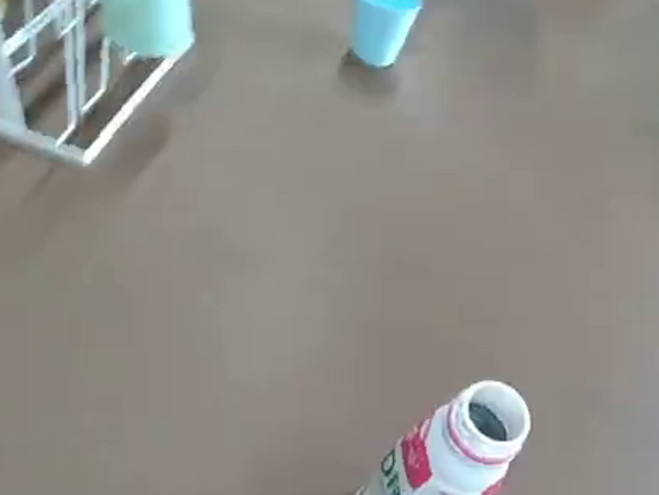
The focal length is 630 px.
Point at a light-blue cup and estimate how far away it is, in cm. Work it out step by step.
Position in the image: (390, 2)
Edge pixels: (356, 7), (407, 32)
Span in pixels = √((407 − 356)² + (32 − 7)²) = 57 px
Actual span ≈ 6.5 cm
Distance from the camera = focal length × actual span ÷ span in pixels = 630 × 6.5 ÷ 57 = 71.8 cm
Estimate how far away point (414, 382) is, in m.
0.53
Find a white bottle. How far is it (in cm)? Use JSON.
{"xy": [446, 469], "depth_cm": 31.4}
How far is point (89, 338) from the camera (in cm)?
46.7
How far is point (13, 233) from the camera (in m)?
0.50
